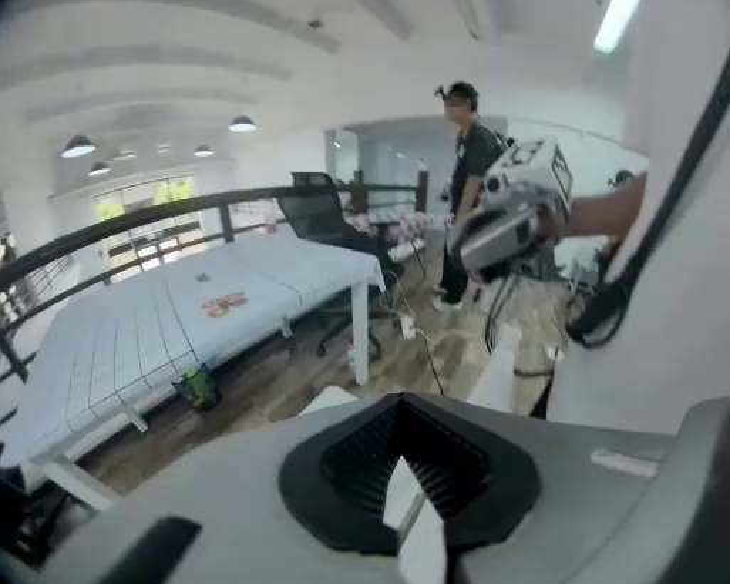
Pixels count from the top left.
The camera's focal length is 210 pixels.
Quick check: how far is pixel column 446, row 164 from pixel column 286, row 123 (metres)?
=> approximately 3.323 m
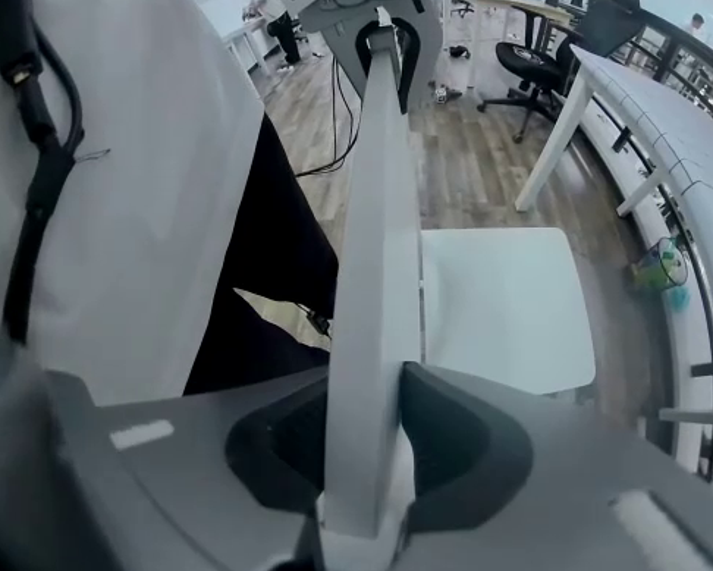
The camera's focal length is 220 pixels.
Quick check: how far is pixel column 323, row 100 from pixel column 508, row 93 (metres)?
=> approximately 1.598 m
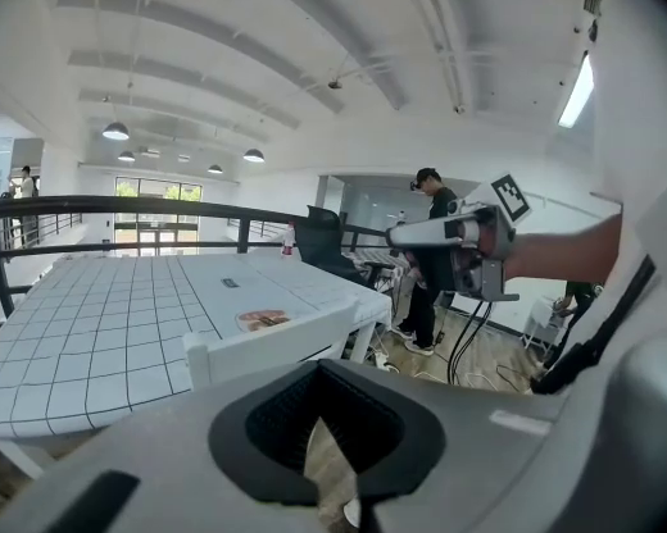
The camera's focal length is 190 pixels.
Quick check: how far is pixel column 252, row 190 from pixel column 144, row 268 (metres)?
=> approximately 5.346 m
